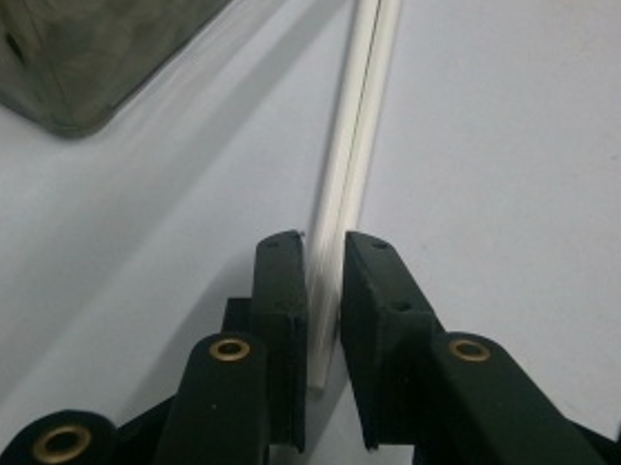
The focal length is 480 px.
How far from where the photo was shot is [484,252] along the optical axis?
0.127m

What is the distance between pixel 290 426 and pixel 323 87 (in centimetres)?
10.5

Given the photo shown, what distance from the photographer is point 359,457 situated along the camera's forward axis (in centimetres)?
9.8

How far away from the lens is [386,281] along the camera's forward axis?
81 mm

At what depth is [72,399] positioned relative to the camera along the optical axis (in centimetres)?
9.4

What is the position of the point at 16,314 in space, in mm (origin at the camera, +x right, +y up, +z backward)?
(-64, -18, -101)

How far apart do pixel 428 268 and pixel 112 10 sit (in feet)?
0.319

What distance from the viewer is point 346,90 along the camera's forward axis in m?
0.147

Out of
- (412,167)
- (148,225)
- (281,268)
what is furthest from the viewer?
(412,167)

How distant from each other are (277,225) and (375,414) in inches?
2.31

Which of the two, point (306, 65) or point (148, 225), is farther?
point (306, 65)

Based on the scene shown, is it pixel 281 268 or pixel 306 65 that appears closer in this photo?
pixel 281 268

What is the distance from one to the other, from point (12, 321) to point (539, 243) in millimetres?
130

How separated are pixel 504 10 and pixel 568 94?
0.042m

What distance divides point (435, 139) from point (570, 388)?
74mm

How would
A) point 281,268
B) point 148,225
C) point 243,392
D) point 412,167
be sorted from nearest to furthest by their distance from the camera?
point 243,392
point 281,268
point 148,225
point 412,167

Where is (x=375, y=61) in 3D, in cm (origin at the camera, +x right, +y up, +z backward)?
(2.0, 5.4, -15.6)

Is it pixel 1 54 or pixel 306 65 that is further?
pixel 306 65

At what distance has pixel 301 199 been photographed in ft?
0.416

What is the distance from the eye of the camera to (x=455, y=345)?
0.070 m

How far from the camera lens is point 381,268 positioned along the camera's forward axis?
3.36 inches

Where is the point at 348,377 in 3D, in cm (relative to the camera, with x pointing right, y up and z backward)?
(0.7, -2.7, -9.1)

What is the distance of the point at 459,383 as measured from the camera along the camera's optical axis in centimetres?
6.3
